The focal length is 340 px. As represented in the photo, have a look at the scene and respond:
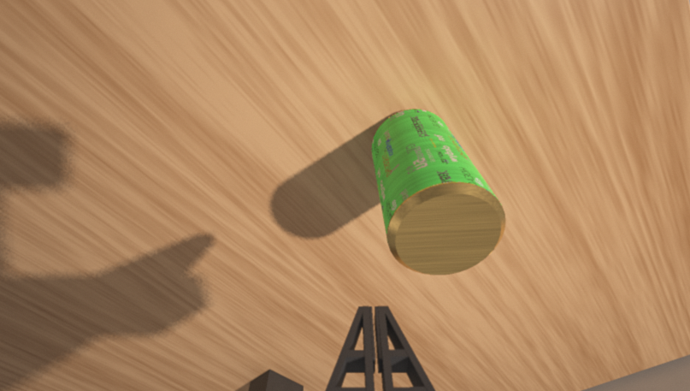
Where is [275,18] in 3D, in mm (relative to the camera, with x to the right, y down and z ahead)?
(-48, -123, 239)

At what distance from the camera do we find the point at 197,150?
11.52 inches

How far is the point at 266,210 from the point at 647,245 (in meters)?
0.394

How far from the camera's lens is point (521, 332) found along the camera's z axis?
435mm

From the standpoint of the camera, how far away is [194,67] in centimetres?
25.6

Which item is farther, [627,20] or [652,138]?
[652,138]

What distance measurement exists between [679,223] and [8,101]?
0.609 metres

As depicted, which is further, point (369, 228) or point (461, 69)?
point (369, 228)

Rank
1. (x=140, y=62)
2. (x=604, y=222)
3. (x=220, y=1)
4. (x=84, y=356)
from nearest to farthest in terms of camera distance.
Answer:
1. (x=220, y=1)
2. (x=140, y=62)
3. (x=604, y=222)
4. (x=84, y=356)

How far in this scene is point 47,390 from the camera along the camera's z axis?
49.3 centimetres

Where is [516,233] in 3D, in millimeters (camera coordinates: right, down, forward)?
(173, 38, 346)

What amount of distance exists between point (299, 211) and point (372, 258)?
0.095 metres

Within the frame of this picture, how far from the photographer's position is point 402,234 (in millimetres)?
188

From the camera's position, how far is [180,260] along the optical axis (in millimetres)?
361

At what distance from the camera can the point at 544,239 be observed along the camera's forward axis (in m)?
0.351

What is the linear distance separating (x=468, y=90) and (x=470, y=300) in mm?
249

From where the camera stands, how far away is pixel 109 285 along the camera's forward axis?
37.9 centimetres

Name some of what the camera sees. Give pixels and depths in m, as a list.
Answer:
- box (274,388): 0.457 m
- can (433,196): 0.176 m
